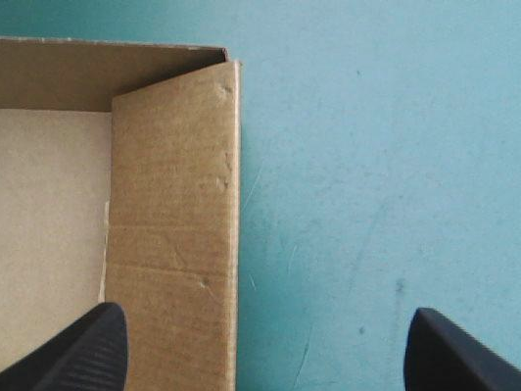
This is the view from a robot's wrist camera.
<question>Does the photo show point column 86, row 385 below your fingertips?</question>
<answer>Yes.</answer>
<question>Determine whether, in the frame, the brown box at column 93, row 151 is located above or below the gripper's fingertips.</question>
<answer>The brown box at column 93, row 151 appears above the gripper's fingertips in the frame.</answer>
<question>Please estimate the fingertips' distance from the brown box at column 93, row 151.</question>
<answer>The gap is 22.4 cm.</answer>
